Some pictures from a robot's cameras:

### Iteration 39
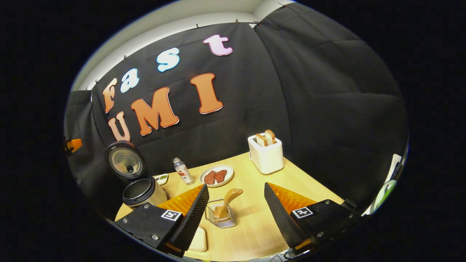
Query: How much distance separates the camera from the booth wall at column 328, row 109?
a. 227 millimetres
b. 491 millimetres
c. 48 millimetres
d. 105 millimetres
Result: b
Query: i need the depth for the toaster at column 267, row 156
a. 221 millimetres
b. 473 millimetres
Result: b

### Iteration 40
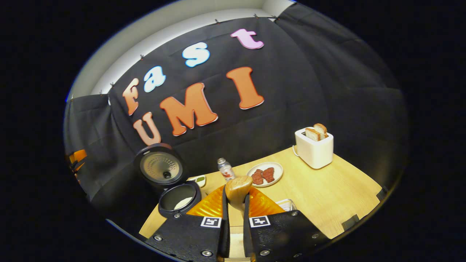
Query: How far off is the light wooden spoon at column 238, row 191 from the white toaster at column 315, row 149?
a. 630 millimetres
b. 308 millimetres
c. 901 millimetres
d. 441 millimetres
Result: d
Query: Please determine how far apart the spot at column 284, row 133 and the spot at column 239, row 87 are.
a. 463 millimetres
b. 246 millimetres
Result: a
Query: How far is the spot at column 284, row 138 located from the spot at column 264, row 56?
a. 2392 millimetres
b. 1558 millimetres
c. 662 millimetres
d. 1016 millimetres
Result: c

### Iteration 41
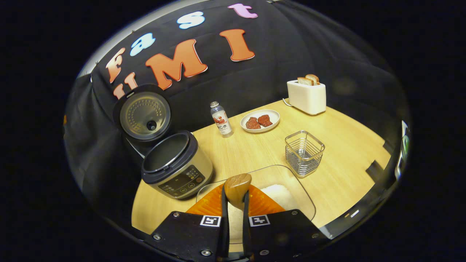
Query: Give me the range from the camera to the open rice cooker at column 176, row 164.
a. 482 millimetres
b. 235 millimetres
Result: b
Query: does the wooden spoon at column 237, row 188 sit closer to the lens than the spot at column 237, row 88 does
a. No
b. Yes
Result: b
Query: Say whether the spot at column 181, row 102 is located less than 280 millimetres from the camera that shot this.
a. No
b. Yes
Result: a

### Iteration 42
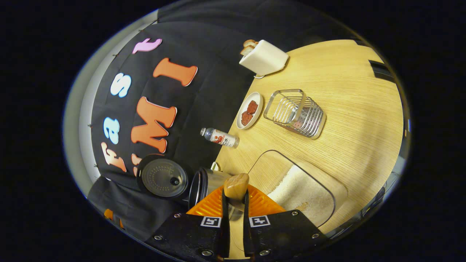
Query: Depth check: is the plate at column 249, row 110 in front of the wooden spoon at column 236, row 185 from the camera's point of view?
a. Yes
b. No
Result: b
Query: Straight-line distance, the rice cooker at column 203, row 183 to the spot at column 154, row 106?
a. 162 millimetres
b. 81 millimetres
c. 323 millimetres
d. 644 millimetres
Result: d
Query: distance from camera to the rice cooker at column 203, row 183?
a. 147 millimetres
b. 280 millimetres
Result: b
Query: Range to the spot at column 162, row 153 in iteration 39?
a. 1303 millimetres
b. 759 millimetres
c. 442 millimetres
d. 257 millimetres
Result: b
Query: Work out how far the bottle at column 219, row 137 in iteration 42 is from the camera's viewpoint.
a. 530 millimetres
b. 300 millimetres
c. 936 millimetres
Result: a
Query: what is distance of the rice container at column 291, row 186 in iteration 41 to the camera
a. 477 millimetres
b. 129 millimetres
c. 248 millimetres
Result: c
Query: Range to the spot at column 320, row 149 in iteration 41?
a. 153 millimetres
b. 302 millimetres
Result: b
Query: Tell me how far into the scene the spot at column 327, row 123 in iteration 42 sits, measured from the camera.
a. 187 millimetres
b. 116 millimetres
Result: a
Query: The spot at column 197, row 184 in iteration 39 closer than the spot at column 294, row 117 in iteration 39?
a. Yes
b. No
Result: a
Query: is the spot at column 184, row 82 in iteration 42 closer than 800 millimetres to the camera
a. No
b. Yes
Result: b
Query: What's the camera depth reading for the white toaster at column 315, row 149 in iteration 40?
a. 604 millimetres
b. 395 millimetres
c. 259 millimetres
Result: b
